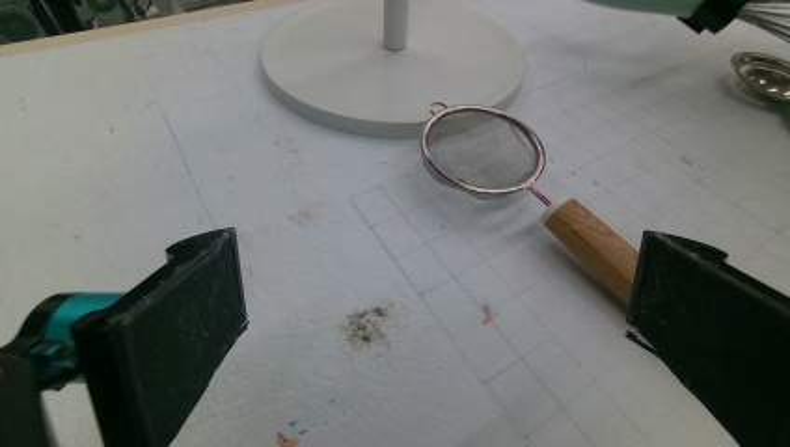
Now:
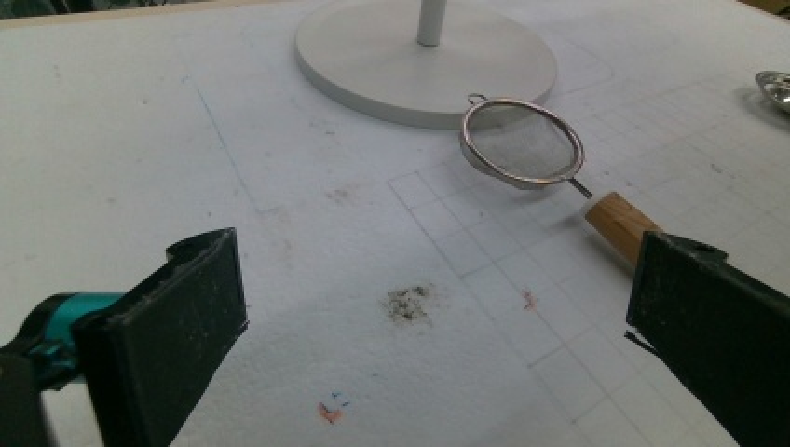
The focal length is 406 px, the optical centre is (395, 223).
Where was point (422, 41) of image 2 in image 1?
[387, 46]
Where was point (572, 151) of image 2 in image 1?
[534, 156]
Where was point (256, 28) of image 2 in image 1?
[222, 43]
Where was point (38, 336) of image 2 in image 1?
on the gripper
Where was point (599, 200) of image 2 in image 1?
[557, 208]
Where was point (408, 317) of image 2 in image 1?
[367, 339]
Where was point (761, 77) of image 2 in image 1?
[736, 59]
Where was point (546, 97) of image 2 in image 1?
[516, 96]
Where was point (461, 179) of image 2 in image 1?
[424, 191]
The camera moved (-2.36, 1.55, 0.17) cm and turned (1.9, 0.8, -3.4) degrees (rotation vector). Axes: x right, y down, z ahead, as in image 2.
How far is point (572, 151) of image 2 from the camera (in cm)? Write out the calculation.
In image 1: (534, 156)
Lens distortion: small
With the camera's turn undone = (534, 156) rotated by (-1.9, -0.8, 3.4) degrees = (530, 178)
Shift in x = 530 - 572 = -42 px
Pixels from centre = 530 - 395 = 135 px
Depth = (focal length · move right - pixels from centre · move ahead) / shift = (406 · (-2.36) - 135 · 0.17) / (-42) = (-958.16 - 22.95) / (-42) = -981.11 / (-42) = 23.4 cm
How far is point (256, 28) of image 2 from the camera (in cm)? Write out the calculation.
In image 1: (222, 43)
Lens distortion: small
With the camera's turn undone = (222, 43) rotated by (-1.9, -0.8, 3.4) degrees = (228, 48)
Shift in x = 228 - 256 = -28 px
Pixels from centre = 228 - 395 = -167 px
Depth = (focal length · move right - pixels from centre · move ahead) / shift = (406 · (-2.36) - (-167) · 0.17) / (-28) = (-958.16 - (-28.39)) / (-28) = -929.77 / (-28) = 33.2 cm
